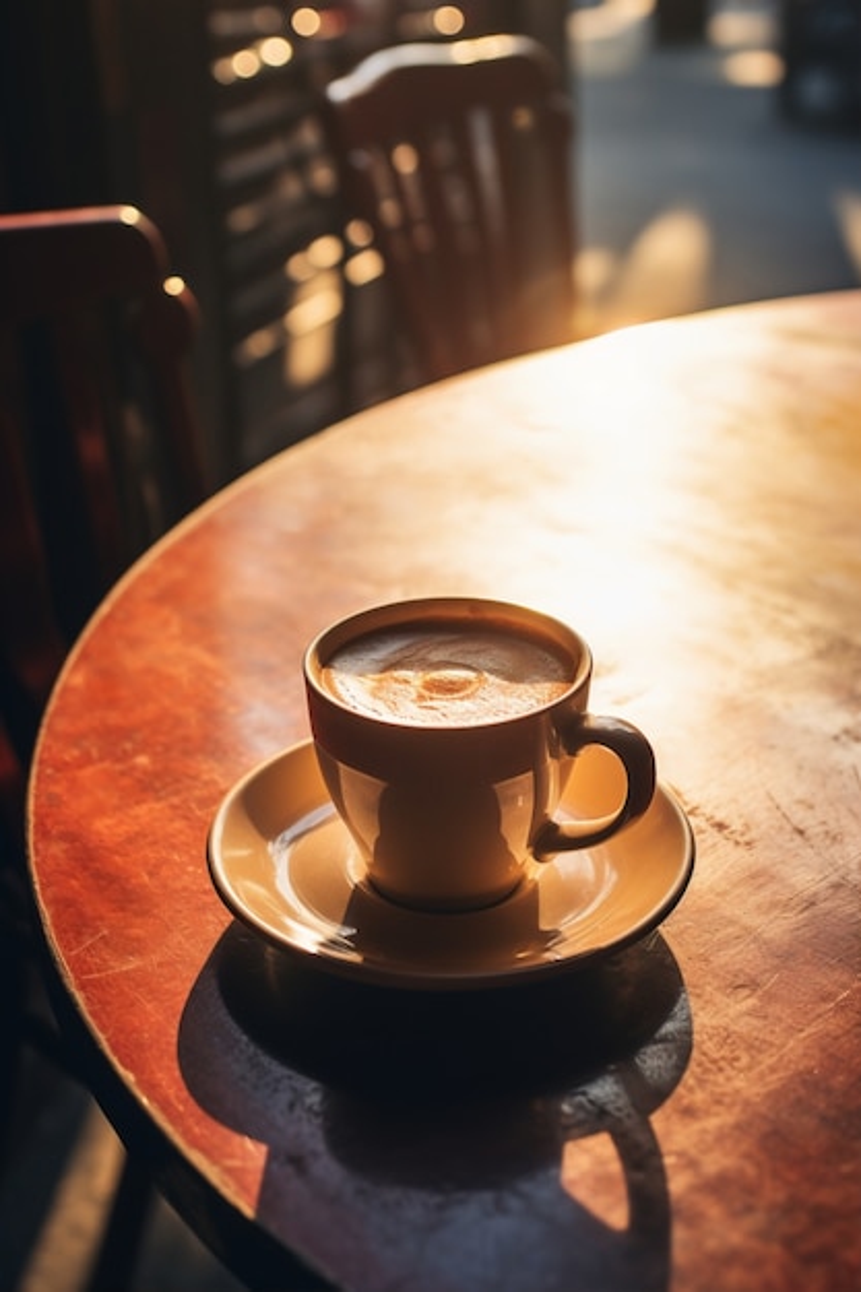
Q1. depth of the cup rim at (430, 616)
No need to be exact.
A1. 0.73 meters.

Q2. Camera distance of the saucer at (434, 948)? No need to be exact.
A2. 0.66 meters.

Q3. Hey, which is nearer the camera, point (473, 1051) or point (558, 529)?
A3. Point (473, 1051).

Q4. What's the range from the camera to point (354, 1076)? No need to be exact.
A4. 0.63 meters.

Q5. the depth at point (319, 665)? No need to be exact.
A5. 0.70 meters.

Q6. Any idea how far the cup rim at (430, 616) is from the saucer at (434, 948)? No need to be exact.
A6. 0.12 meters.

